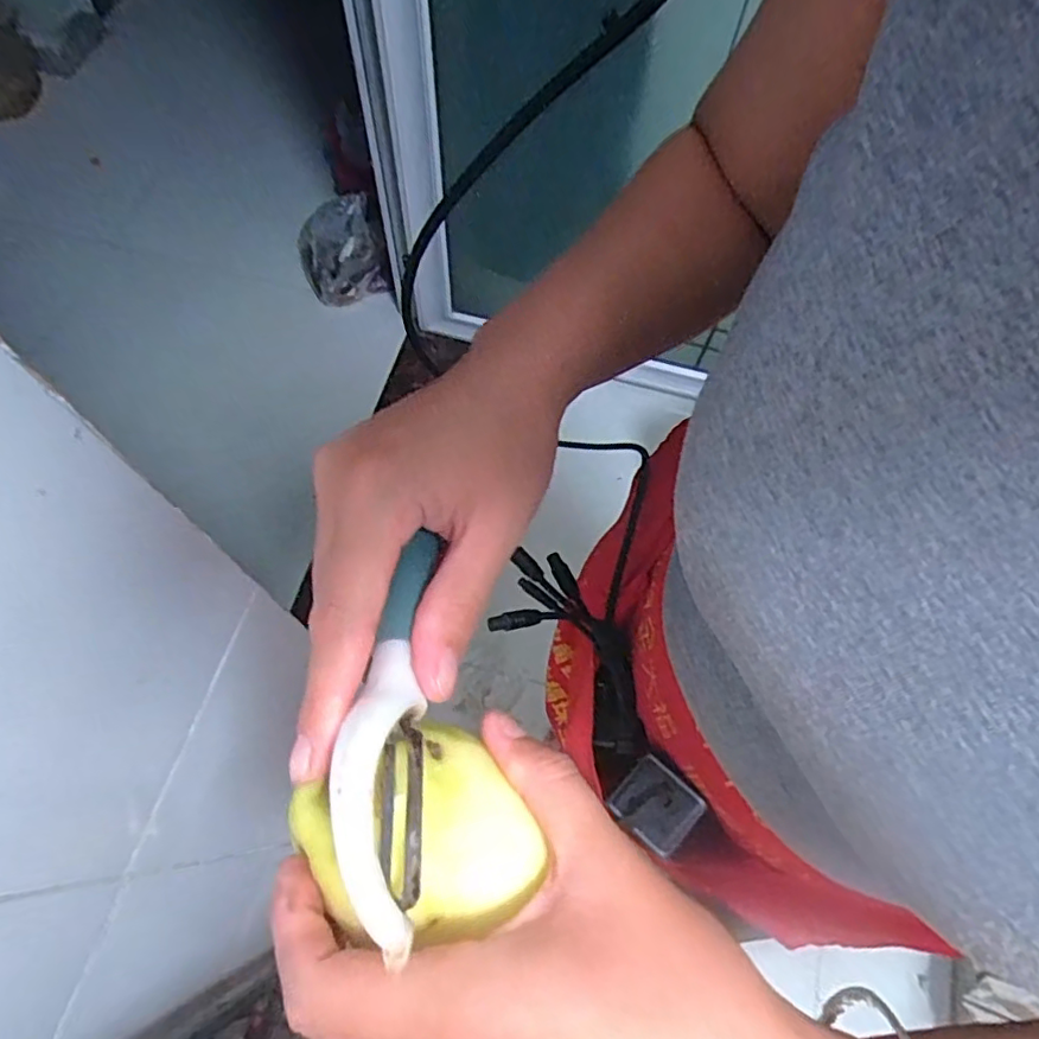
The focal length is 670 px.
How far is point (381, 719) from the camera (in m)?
0.186
